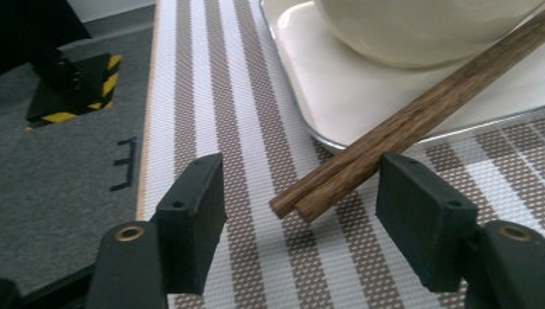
### What is the Euclidean distance between the point at (320, 120) and the chopsticks near (406, 128), in millimeters? A rough figure will do.
54 mm.

### Tell me: the point at (331, 284) or the point at (473, 46), which is nearer the camera?
The point at (331, 284).

### Find the distance between the point at (426, 291) and the camera. Use millimeters. A rough figure will do.
101 mm.

### I want to know how far the point at (331, 284) is from the point at (426, 291). Use millimeters. A rough figure will do.
31 mm.

### Along the viewing direction, how far away is the chopsticks near (406, 128), in millimeters? A rough figure will do.
97 mm.

### What's the range from the camera to the point at (60, 135), in millimeters? A rough figure will do.
1069 mm.

### How far is the point at (320, 120) from me, looking through this camera, in millimeters? A rough figure will do.
147 mm.

